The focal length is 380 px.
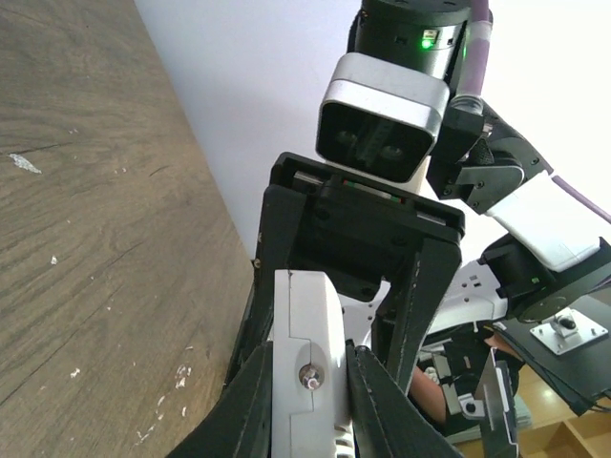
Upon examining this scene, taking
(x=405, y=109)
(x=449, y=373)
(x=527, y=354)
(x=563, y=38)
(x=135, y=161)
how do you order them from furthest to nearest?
1. (x=449, y=373)
2. (x=527, y=354)
3. (x=563, y=38)
4. (x=135, y=161)
5. (x=405, y=109)

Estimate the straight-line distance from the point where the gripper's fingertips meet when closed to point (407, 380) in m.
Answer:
0.07

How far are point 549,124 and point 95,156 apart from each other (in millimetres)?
740

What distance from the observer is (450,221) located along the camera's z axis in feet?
0.62

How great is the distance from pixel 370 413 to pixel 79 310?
0.27 metres

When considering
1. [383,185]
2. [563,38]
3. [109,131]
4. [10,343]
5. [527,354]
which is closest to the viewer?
[383,185]

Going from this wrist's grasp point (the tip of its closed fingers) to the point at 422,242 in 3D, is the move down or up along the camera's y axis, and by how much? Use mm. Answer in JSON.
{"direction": "up", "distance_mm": 30}

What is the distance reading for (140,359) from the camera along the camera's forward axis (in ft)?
1.02

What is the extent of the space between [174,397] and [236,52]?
0.56 m

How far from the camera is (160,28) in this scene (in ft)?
2.10

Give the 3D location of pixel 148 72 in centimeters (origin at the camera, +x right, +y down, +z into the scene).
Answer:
(-23.6, -23.4, 54.4)

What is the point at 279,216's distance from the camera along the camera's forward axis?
0.17 meters

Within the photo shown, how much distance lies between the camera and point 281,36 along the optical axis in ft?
2.12

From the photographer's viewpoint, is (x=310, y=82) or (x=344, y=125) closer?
(x=344, y=125)

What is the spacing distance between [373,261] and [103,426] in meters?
0.21

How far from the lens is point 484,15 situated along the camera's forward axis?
0.15 m

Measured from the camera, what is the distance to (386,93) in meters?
0.13

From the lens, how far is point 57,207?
27.8 cm

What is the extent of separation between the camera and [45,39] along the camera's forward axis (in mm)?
333

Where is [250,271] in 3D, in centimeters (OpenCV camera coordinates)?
(-11.1, 7.4, 70.6)

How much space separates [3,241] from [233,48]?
1.767 feet

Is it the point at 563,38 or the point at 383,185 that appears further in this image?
the point at 563,38

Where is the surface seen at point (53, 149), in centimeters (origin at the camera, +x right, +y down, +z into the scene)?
(-20.4, -6.6, 29.6)

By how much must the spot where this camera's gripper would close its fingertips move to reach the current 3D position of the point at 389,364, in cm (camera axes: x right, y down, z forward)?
(3.2, 1.9, 5.8)

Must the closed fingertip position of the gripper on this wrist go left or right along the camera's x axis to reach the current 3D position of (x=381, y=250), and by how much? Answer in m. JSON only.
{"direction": "right", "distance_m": 0.036}

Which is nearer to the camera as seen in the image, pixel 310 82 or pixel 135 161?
pixel 135 161

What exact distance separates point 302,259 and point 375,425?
0.15m
